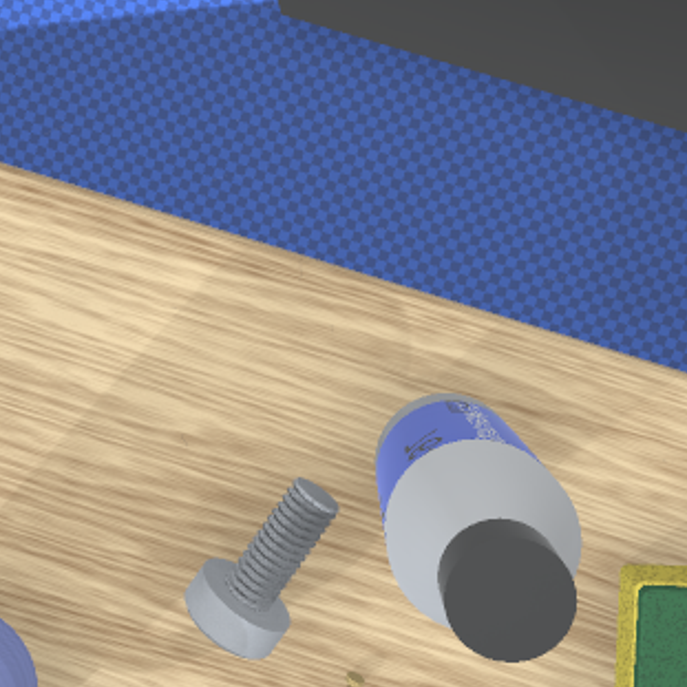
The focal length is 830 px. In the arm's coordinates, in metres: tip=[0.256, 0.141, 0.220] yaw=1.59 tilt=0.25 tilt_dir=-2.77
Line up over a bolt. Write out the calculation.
Bolt: at (259, 575)
Spot straight below the gripper: (321, 339)
Error right in the picture ≈ -0.025 m
Error up in the picture ≈ -0.080 m
Picture right, in the arm's axes = (cos(yaw), sin(yaw)) = (cos(1.59), sin(1.59)) = (-0.019, 1.000)
Picture up, in the arm's axes = (-sin(yaw), cos(yaw)) = (-1.000, -0.019)
Move = error right × picture right + error up × picture up = -0.025 × (-0.019, 1.000) + (-0.080) × (-1.000, -0.019) = (0.080, -0.023) m
Target = tip + move = (0.256, 0.141) + (0.080, -0.023) = (0.336, 0.118) m
Length of the move = √(0.080² + (-0.023)²) = 0.083 m
Lined up to begin with (within 0.02 m)? 0.083 ≥ 0.02, so no
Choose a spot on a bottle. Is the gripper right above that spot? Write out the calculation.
Bottle: at (478, 529)
Spot straight below the gripper: (321, 339)
Error right in the picture ≈ 0.038 m
Error up in the picture ≈ -0.034 m
Picture right, in the arm's axes = (cos(yaw), sin(yaw)) = (cos(1.59), sin(1.59)) = (-0.019, 1.000)
Picture up, in the arm's axes = (-sin(yaw), cos(yaw)) = (-1.000, -0.019)
Move = error right × picture right + error up × picture up = 0.038 × (-0.019, 1.000) + (-0.034) × (-1.000, -0.019) = (0.033, 0.039) m
Target = tip + move = (0.256, 0.141) + (0.033, 0.039) = (0.289, 0.180) m
Length of the move = √(0.033² + 0.039²) = 0.051 m
Lined up (within 0.02 m)? 0.051 ≥ 0.02, so no
